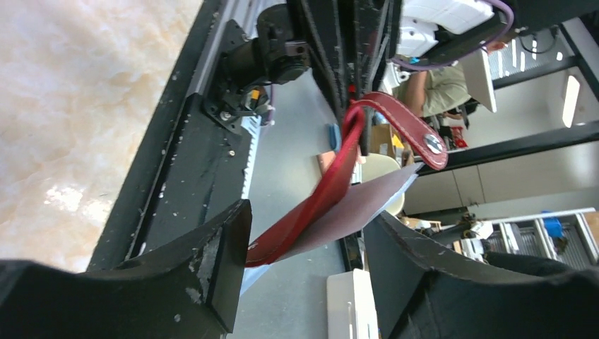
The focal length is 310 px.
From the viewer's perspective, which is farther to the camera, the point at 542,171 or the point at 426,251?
the point at 542,171

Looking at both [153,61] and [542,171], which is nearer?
[153,61]

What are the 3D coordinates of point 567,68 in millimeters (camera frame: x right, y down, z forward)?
(3450, -1331, 3957)

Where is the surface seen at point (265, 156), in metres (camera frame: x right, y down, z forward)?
(-0.063, -0.022, 0.503)

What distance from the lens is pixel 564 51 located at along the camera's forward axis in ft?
13.007

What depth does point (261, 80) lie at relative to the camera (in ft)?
1.425

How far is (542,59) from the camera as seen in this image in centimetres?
408.0

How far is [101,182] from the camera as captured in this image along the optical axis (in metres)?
0.272

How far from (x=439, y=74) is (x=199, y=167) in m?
1.341

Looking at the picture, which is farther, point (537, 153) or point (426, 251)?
point (537, 153)

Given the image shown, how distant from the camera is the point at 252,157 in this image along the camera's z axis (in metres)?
0.468

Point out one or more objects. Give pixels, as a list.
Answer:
- pale card (360, 208)

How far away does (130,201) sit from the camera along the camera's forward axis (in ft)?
0.980

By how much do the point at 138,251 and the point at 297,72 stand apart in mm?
275

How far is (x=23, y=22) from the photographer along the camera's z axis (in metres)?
0.247

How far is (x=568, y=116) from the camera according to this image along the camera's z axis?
3.913 meters

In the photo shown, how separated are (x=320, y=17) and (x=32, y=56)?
24.5 cm

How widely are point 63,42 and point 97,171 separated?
11.8 centimetres
